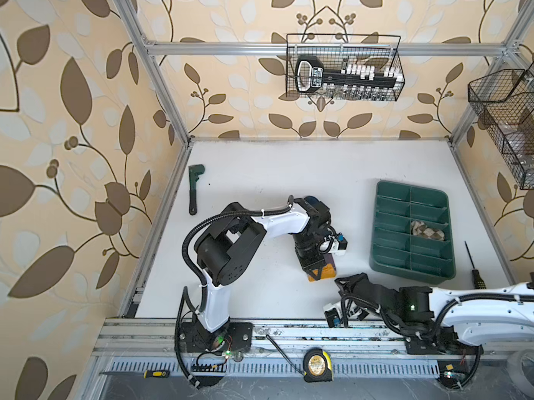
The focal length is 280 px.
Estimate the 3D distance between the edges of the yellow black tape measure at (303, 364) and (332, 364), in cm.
7.2
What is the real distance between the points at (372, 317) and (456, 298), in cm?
17.2
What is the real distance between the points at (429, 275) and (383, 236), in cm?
17.0
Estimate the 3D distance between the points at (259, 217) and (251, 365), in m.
0.44
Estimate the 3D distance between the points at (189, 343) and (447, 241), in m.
0.78
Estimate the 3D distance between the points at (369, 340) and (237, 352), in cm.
34.8
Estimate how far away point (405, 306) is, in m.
0.61
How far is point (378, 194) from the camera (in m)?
0.95
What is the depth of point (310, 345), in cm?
74.0
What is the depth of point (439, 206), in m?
0.95
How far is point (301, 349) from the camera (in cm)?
73.7
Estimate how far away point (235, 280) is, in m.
0.54
